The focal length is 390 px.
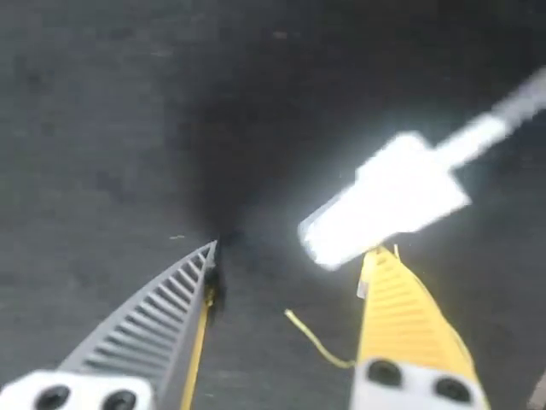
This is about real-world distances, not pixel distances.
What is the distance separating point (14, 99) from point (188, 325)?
0.087 meters

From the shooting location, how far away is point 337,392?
0.156 m

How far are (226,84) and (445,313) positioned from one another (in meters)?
0.107

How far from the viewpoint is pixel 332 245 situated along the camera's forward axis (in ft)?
0.424

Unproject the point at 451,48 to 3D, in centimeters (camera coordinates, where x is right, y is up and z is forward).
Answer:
(4.9, 3.9, 10.2)

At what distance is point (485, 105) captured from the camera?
10.7 centimetres

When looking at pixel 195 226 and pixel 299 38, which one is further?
pixel 195 226

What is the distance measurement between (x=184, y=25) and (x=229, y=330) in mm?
107

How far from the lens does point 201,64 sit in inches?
4.28

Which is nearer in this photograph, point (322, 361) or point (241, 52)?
point (241, 52)

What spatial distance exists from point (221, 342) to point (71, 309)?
0.192 ft

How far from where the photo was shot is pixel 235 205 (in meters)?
0.126

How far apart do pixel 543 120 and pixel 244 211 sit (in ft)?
0.293

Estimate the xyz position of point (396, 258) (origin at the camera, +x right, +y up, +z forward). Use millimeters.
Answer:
(40, -18, 117)

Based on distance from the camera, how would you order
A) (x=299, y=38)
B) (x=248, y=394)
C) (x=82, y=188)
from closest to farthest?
(x=299, y=38), (x=82, y=188), (x=248, y=394)

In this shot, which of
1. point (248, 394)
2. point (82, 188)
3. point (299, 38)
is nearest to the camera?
point (299, 38)

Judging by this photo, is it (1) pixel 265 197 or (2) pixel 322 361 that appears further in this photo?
(2) pixel 322 361

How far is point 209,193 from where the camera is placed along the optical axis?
0.410 ft

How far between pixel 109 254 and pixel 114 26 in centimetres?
7.4

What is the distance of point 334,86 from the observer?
0.108 meters

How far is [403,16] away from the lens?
0.099 metres

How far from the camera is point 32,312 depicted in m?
0.152

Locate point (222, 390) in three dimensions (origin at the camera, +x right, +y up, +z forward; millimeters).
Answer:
(-17, -79, 162)
